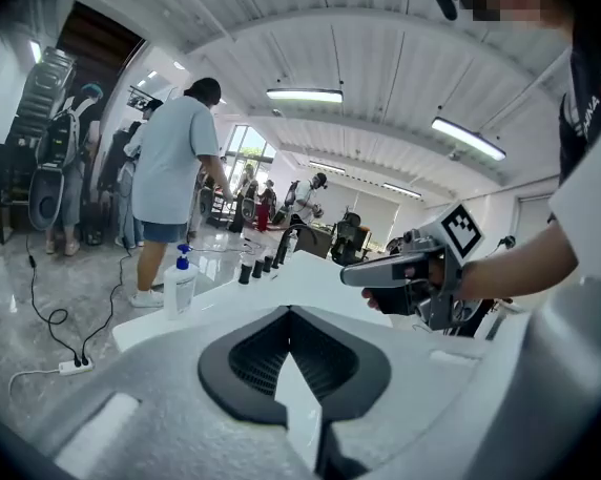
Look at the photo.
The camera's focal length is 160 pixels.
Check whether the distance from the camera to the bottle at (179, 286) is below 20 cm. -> No.
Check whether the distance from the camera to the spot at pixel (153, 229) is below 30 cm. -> No.
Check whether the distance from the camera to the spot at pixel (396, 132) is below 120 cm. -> No.
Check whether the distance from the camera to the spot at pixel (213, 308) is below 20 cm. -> No.
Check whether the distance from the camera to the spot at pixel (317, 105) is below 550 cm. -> Yes.
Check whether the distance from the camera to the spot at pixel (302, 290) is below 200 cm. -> Yes.
